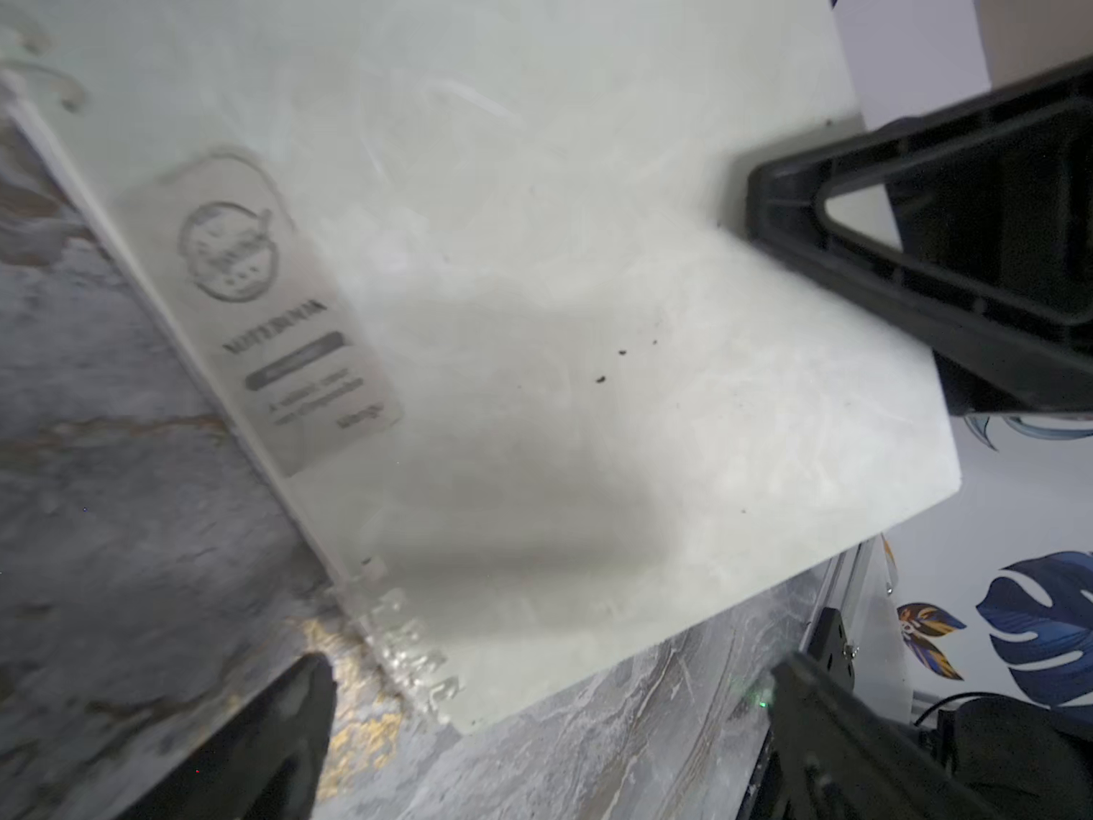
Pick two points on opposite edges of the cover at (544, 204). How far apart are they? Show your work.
Real size: about 15.6 cm
Endpoints: (199, 377), (837, 59)
Apparent size = sqrt((837 - 199)^2 + (377 - 59)^2) = 713 px
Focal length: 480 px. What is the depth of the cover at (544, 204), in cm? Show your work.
Depth = focal length * real size / apparent size = 480 * 15.6 / 713 = 10.5 cm
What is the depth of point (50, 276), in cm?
8.8
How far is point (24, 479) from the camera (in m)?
0.084
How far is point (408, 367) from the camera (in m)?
0.107
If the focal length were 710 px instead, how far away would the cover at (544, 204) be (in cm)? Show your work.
Depth = focal length * real size / apparent size = 710 * 15.6 / 713 = 15.5 cm
